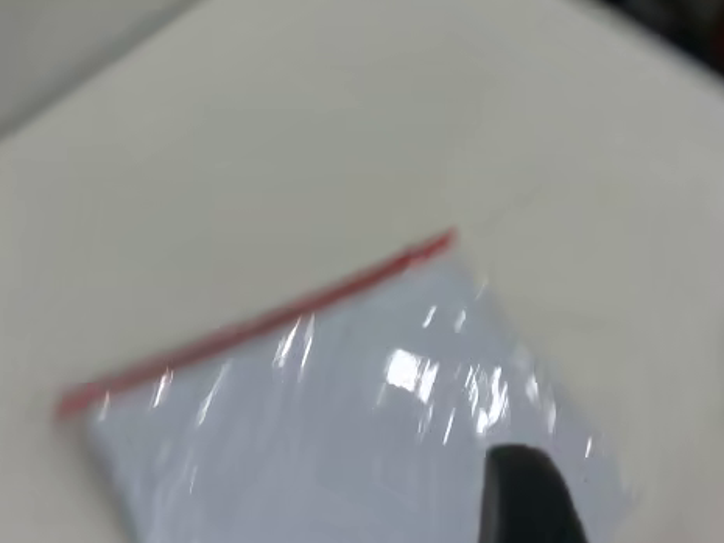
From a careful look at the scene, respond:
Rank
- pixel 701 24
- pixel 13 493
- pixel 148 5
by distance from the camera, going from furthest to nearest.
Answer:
pixel 701 24 > pixel 148 5 > pixel 13 493

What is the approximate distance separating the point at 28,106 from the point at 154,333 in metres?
0.217

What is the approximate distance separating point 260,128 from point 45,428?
11.69 inches

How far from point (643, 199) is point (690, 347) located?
13.9cm

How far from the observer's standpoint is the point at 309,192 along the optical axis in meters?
0.736

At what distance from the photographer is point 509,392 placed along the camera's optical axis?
679mm

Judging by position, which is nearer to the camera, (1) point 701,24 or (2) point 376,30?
(2) point 376,30

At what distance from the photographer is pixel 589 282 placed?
744 millimetres

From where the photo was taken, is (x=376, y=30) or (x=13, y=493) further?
(x=376, y=30)

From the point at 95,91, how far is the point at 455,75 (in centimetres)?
30.7

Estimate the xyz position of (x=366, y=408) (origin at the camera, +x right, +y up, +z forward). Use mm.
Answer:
(3, -93, 645)

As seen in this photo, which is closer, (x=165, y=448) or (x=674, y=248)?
(x=165, y=448)

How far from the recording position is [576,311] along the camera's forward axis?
0.727 meters

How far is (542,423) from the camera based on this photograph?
2.200 feet

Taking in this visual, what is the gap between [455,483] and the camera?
63.3 centimetres

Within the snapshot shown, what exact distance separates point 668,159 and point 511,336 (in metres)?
0.251

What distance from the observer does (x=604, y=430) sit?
676 mm

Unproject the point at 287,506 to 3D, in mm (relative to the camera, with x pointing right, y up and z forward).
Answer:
(-47, -148, 596)

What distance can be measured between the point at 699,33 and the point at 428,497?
1.377 metres

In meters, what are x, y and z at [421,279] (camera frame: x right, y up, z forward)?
(0.044, -0.006, 0.712)

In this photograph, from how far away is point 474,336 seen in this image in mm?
696

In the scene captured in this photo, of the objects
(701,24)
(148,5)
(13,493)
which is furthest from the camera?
(701,24)

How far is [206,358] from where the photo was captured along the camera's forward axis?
64.1 cm
